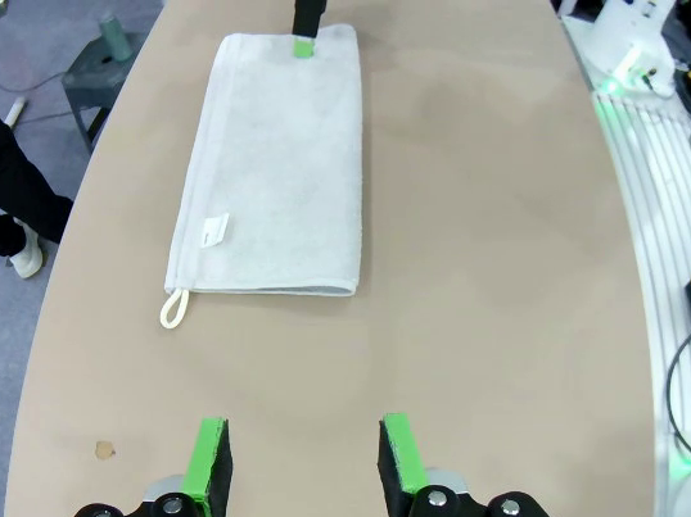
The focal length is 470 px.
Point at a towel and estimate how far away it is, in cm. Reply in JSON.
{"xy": [269, 223], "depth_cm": 42.6}
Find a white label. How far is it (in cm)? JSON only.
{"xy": [213, 225], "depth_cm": 42.8}
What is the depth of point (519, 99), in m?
0.472
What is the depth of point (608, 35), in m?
0.603
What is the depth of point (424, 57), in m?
0.498
